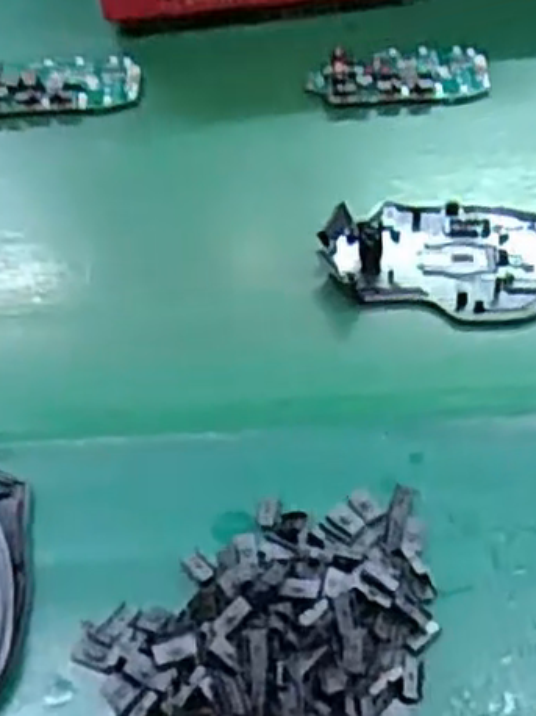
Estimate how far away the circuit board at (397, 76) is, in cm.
56.1
